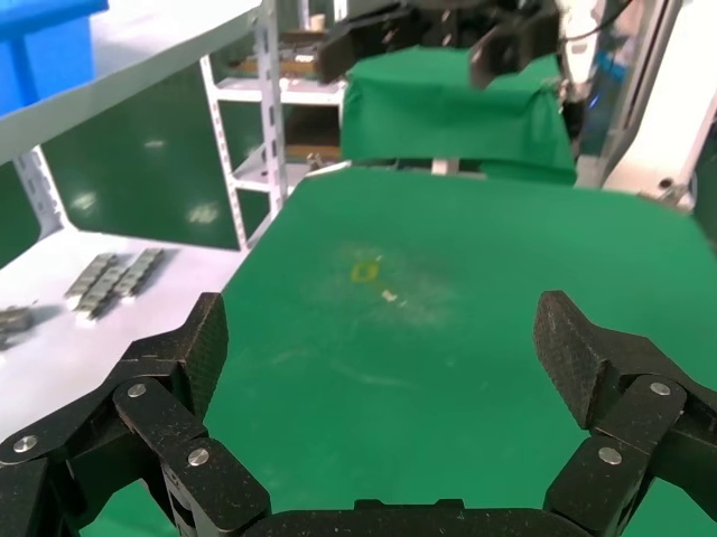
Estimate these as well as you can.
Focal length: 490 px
- So how far away from us is point (518,197) in this picture?
Options: 5.6 in | 30.5 in | 17.4 in | 9.9 in
- 30.5 in
- I want to know how far point (606,323) is from the camera.
Options: 54.2 in | 21.6 in | 34.2 in
- 21.6 in
- How far from the camera would you say point (599,216) is?
Options: 8.2 in | 28.9 in | 4.3 in | 15.4 in
- 28.9 in
- how far is point (518,197) from point (323,348) in real life
Options: 9.9 in | 17.2 in | 5.7 in
- 17.2 in
